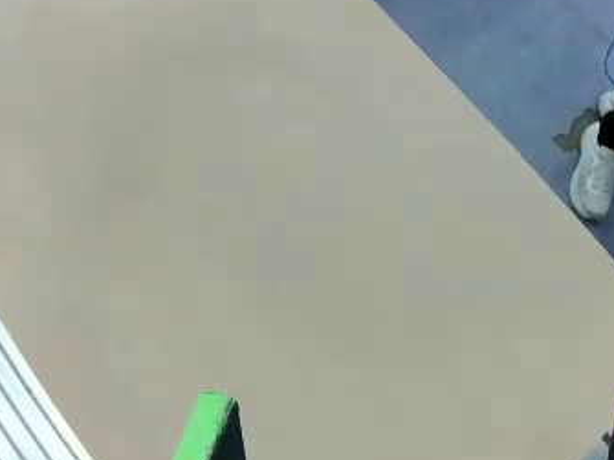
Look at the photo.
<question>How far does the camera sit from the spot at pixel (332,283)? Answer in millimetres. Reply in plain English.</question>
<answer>The distance between the lens and the spot at pixel (332,283) is 709 mm.</answer>
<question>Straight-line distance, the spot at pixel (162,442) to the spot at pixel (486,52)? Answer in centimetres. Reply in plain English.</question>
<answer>The spot at pixel (162,442) and the spot at pixel (486,52) are 163.9 cm apart.</answer>
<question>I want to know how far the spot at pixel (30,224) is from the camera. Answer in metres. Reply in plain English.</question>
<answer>From the lens, the spot at pixel (30,224) is about 0.707 m away.</answer>
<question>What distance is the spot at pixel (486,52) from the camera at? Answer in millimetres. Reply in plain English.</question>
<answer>From where the picture was taken, the spot at pixel (486,52) is about 1922 mm away.</answer>
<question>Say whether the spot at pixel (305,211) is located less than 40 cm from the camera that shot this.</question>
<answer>no</answer>
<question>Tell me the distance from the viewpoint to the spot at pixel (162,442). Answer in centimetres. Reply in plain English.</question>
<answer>Along the camera's viewing axis, the spot at pixel (162,442) is 64.0 cm out.</answer>
